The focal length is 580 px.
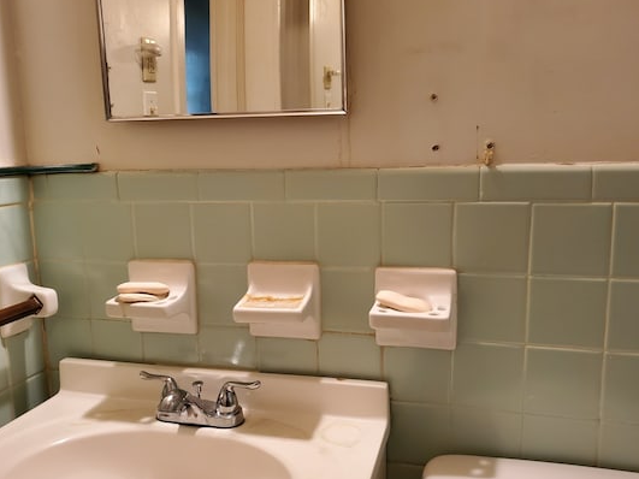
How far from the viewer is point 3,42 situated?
1.06 meters

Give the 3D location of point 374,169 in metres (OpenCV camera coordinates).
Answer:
(0.09, -0.11, 0.93)

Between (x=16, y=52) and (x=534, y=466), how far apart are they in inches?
45.1

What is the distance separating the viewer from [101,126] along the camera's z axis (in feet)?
3.48

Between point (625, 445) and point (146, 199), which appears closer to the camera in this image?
point (625, 445)

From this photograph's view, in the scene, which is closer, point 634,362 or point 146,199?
point 634,362

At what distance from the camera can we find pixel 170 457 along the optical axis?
957 mm

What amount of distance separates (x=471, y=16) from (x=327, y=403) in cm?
65

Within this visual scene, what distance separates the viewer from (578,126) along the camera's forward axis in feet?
2.78

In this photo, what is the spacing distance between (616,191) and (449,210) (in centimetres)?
24

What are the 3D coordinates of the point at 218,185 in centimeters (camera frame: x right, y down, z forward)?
(-17, -9, 100)

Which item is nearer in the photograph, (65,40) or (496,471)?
(496,471)

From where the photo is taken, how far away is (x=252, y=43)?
3.08 feet

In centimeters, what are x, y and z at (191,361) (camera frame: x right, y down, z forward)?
(-24, 23, 107)

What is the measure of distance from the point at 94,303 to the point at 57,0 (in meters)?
0.55

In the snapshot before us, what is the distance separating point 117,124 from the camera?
105 centimetres

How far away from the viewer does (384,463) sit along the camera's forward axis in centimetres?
99

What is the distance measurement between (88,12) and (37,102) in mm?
192

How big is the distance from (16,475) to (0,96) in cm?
65

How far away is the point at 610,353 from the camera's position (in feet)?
2.84

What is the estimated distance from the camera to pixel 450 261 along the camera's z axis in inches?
36.0
